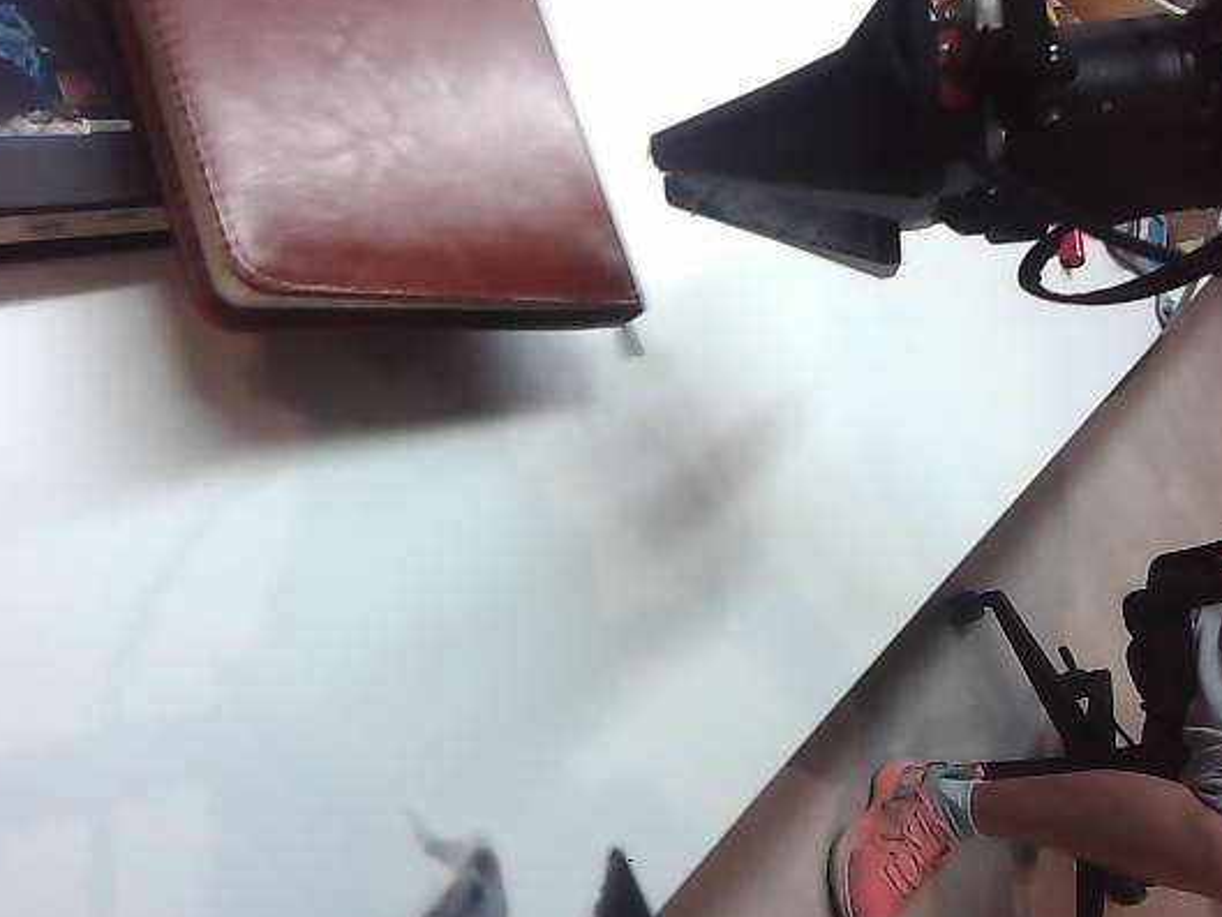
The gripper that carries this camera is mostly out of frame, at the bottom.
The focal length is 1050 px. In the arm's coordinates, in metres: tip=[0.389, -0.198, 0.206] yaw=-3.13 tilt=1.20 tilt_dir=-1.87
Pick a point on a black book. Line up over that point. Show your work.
Black book: pixel (15, 139)
Where the gripper would land: below the picture
Gap right in the picture ≈ -0.070 m
Gap up in the picture ≈ 0.171 m
Picture right, in the arm's axes = (cos(yaw), sin(yaw)) = (cos(-3.13), sin(-3.13)) = (-1.000, -0.012)
Picture up, in the arm's axes = (-sin(yaw), cos(yaw)) = (0.012, -1.000)
Move = gap right × picture right + gap up × picture up = -0.070 × (-1.000, -0.012) + 0.171 × (0.012, -1.000) = (0.072, -0.170) m
Target = tip + move = (0.389, -0.198) + (0.072, -0.170) = (0.461, -0.368) m
Length of the move = √(0.072² + (-0.170)²) = 0.185 m
Already lined up (within 0.02 m)? 0.185 ≥ 0.02, so no
